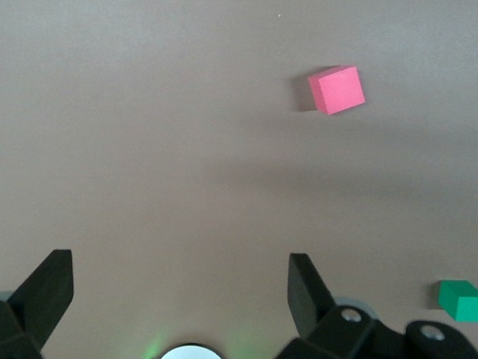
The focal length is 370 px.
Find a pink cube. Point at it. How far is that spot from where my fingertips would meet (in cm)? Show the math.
Where the fingertips would meet: pixel (180, 274), depth ~ 16.4 cm
Pink cube: pixel (337, 90), depth ~ 56.2 cm
Forward = object depth - fingertip depth = 56.2 - 16.4 = 39.8 cm
Right of the fingertips ~ 21.4 cm
Down from the fingertips ~ -13.0 cm
Total distance = sqrt(forward**2 + right**2 + down**2) = sqrt(39.8**2 + 21.4**2 + (-13.0)**2) = 47.0 cm
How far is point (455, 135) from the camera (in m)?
0.631
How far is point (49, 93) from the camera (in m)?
0.630
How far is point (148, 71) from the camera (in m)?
0.620
